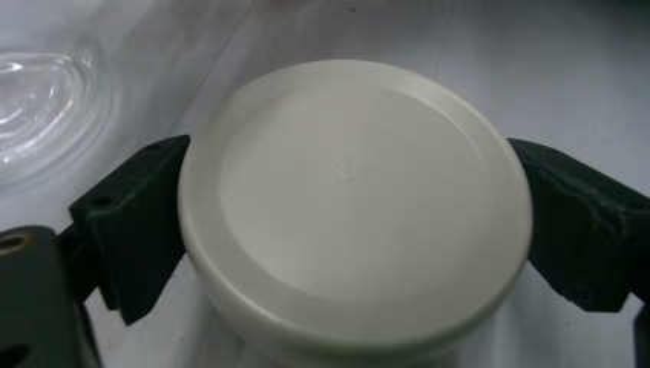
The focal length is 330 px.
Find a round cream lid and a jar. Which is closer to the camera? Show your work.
Round cream lid: at (353, 230), depth ~ 7.1 cm
Jar: at (37, 100), depth ~ 13.8 cm
Depths: 7.1 < 13.8
Closer: round cream lid
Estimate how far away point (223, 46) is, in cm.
15.0
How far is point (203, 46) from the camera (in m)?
0.150
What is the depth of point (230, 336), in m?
0.100
